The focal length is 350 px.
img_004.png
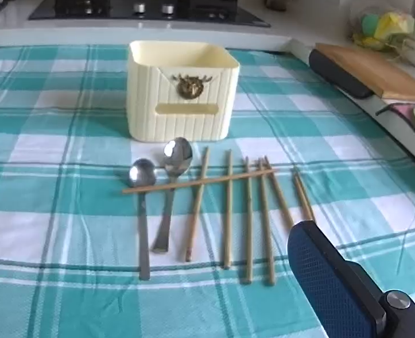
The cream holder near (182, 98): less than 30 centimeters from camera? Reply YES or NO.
NO
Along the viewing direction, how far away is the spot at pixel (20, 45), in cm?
Approx. 80.3 centimeters
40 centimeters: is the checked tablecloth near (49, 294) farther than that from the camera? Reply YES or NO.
NO
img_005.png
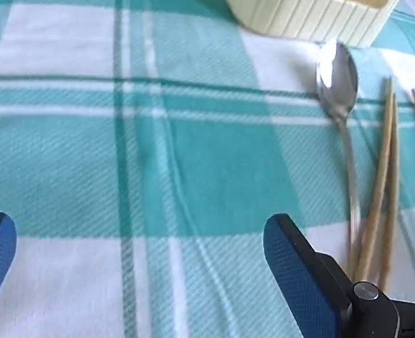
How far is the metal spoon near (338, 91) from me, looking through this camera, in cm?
Approx. 24.7 centimeters
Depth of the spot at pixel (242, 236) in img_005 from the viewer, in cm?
Approx. 17.8 centimeters
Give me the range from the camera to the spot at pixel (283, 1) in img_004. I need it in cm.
Approx. 138.1 centimeters
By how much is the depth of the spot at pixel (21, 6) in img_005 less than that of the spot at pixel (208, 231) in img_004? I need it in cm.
19.8 centimeters
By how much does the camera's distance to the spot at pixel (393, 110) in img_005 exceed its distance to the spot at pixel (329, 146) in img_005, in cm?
Approx. 4.5 centimeters
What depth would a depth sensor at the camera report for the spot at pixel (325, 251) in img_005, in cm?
Approx. 18.8 centimeters
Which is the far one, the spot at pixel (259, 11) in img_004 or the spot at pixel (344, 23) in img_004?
The spot at pixel (259, 11) in img_004
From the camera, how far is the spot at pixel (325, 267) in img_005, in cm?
Approx. 9.2 centimeters
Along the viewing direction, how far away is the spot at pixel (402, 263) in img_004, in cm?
Approx. 40.5 centimeters
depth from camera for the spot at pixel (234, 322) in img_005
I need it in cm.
Approx. 15.4 centimeters
